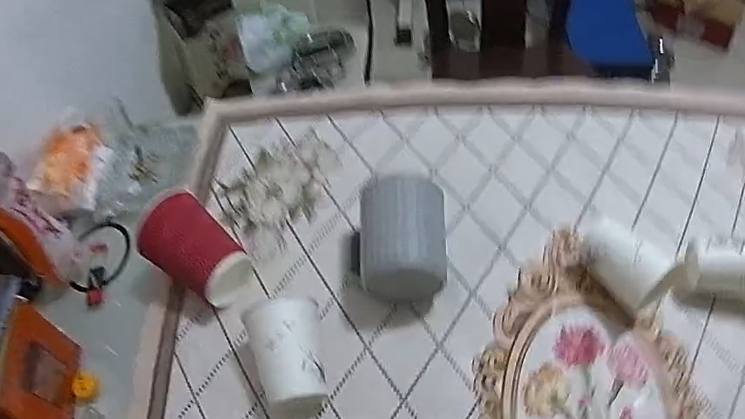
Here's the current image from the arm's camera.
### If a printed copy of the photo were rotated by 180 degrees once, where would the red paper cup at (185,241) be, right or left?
right

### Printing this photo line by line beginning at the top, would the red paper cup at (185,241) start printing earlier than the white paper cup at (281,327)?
yes

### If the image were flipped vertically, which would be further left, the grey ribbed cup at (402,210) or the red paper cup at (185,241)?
the red paper cup

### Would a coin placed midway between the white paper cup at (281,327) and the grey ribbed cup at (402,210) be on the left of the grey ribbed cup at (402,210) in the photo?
yes

